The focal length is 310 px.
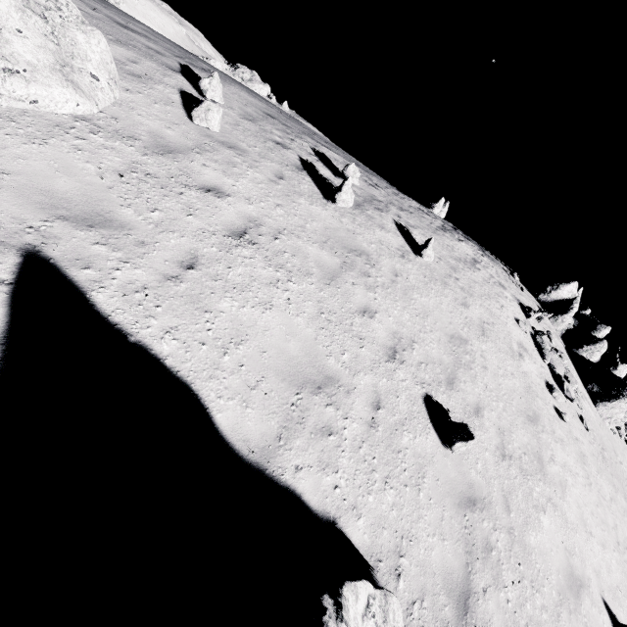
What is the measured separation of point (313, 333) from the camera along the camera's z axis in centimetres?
582

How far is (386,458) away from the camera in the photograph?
17.7ft

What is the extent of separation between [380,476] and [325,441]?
3.90 feet

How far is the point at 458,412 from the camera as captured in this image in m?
7.51

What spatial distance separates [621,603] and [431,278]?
32.7ft

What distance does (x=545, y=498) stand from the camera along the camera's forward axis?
8188mm

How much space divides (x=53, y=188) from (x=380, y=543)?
6.82 m

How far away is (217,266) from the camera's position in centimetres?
529

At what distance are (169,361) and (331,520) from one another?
3045 mm

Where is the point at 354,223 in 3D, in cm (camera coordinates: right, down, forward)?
(120, -264, 923)

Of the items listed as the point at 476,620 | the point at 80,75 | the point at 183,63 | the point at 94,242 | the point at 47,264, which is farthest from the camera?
the point at 183,63

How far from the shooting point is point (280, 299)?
5746 mm

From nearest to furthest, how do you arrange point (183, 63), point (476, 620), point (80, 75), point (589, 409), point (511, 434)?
point (476, 620), point (80, 75), point (511, 434), point (183, 63), point (589, 409)

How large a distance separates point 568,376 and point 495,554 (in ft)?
42.0

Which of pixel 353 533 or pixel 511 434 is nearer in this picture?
pixel 353 533

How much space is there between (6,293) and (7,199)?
1409 millimetres

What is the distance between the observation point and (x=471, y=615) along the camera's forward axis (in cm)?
490

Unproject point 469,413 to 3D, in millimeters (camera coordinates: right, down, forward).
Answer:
(3890, 2500, 7805)

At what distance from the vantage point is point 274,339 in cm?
521

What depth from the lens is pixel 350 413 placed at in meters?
5.40

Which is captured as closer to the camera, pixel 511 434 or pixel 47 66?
pixel 47 66

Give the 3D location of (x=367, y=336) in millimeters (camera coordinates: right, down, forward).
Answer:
(1171, 496, 6750)

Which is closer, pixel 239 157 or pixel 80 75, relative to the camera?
pixel 80 75
